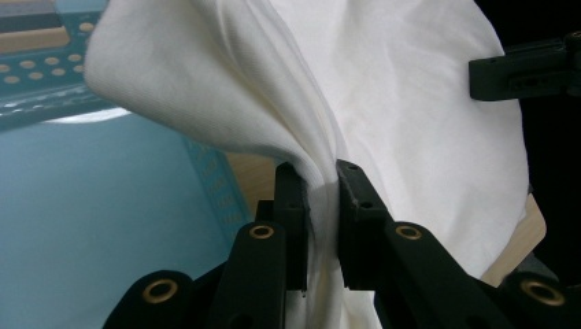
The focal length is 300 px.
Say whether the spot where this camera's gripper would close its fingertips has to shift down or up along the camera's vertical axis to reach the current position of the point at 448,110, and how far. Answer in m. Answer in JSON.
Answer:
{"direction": "up", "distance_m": 0.038}

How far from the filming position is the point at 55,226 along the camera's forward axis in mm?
222

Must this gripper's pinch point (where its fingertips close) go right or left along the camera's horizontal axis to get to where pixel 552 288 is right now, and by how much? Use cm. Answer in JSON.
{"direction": "right", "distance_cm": 3.9}

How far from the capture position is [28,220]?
216 millimetres

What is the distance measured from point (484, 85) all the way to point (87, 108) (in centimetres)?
28.5

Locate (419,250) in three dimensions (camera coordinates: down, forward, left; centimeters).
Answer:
(1.8, 6.4, -2.8)

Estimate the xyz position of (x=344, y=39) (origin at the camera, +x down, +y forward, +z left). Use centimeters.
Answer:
(-6.7, 15.9, -2.9)

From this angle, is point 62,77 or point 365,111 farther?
point 62,77

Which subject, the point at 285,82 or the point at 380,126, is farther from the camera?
the point at 380,126

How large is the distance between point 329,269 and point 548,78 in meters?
0.15

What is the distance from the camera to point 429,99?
0.16m

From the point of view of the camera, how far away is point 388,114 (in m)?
0.16

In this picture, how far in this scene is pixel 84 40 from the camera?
0.735 ft

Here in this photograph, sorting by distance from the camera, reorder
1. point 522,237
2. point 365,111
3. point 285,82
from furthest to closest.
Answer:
1. point 522,237
2. point 365,111
3. point 285,82

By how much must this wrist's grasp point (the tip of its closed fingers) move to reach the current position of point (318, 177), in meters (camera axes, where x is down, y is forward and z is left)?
(-0.004, -0.027, 0.001)

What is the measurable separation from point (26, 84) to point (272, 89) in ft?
0.87

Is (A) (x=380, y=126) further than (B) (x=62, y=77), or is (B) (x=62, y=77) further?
(B) (x=62, y=77)

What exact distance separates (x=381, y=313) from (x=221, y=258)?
0.718ft

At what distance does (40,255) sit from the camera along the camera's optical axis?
0.21 metres

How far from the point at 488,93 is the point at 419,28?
2.06 inches

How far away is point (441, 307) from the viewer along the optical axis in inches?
1.92

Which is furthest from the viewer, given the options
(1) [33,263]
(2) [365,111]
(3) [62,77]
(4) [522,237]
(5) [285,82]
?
(4) [522,237]

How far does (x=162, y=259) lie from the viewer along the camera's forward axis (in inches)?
9.66

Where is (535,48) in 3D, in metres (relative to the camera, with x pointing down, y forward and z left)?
(-0.061, 0.155, -0.128)

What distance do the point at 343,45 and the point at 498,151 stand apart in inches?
4.22

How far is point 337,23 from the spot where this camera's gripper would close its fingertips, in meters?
0.10

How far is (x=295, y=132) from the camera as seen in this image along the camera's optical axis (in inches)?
3.26
